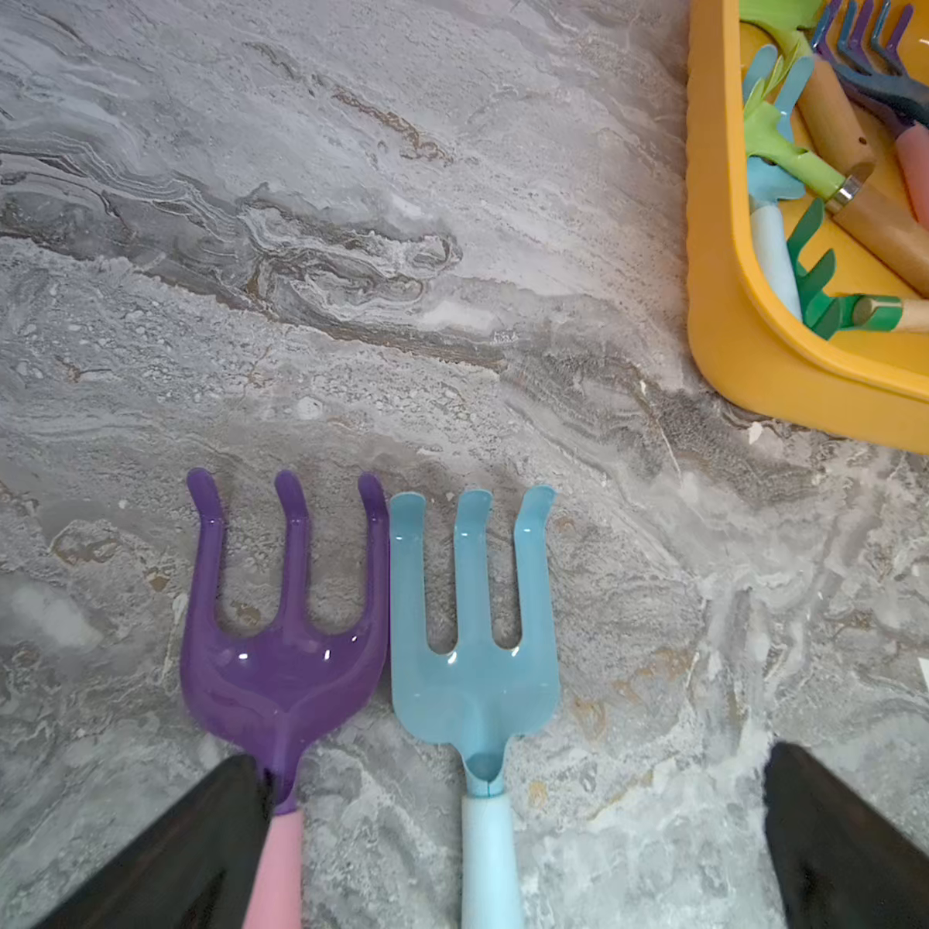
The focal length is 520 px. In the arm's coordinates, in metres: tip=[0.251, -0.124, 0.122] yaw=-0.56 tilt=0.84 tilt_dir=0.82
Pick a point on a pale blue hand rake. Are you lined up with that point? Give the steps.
Pale blue hand rake: pixel (476, 694)
Going straight down, the gripper lands at: (458, 724)
Offset right in the picture ≈ 0.006 m
Offset up in the picture ≈ 0.010 m
Picture right, in the arm's axes = (cos(yaw), sin(yaw)) = (cos(-0.56), sin(-0.56)) = (0.847, -0.531)
Picture up, in the arm's axes = (-sin(yaw), cos(yaw)) = (0.531, 0.847)
Move = offset right × picture right + offset up × picture up = 0.006 × (0.847, -0.531) + 0.010 × (0.531, 0.847) = (0.010, 0.005) m
Target = tip + move = (0.251, -0.124) + (0.010, 0.005) = (0.261, -0.119) m
Distance to move = √(0.010² + 0.005²) = 0.011 m
Lined up (within 0.02 m)? 0.011 < 0.02, so yes
